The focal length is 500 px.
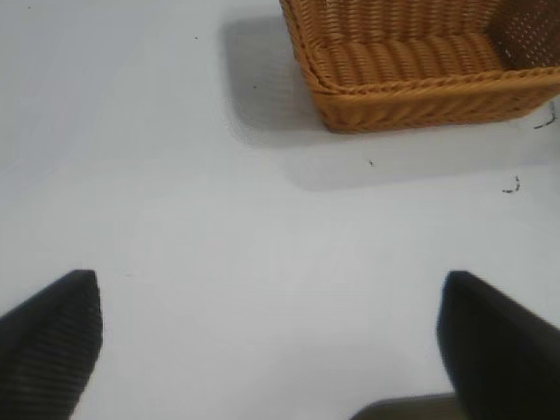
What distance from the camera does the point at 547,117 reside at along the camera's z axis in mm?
459

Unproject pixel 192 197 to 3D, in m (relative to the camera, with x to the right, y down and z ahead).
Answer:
(-0.070, -0.010, 0.399)

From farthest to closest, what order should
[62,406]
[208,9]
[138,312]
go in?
1. [208,9]
2. [138,312]
3. [62,406]

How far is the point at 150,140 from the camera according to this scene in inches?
16.95

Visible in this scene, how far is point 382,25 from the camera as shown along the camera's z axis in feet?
1.63

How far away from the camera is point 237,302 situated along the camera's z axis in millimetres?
351

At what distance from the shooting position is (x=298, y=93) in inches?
18.42

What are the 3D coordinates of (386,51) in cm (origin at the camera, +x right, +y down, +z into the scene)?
(10.6, -15.7, 49.6)

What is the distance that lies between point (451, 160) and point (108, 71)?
32.7cm

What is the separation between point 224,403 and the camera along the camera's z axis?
0.31 metres

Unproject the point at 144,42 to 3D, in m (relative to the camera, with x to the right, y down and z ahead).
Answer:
(-0.137, -0.170, 0.502)

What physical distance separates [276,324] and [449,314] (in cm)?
23.4

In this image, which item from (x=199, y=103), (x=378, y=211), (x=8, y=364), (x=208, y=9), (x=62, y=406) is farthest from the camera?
(x=208, y=9)

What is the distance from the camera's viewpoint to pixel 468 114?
0.43 metres

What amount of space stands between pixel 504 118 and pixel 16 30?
479mm

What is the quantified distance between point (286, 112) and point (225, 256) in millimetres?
157

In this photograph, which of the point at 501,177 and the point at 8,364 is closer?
the point at 8,364

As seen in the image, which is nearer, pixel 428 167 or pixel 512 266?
pixel 512 266

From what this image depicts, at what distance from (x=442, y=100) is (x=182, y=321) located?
25.4cm

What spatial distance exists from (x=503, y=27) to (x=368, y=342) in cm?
35.6

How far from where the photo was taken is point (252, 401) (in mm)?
315

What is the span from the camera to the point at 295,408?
31.3 centimetres

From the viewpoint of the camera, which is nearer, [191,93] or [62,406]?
[62,406]
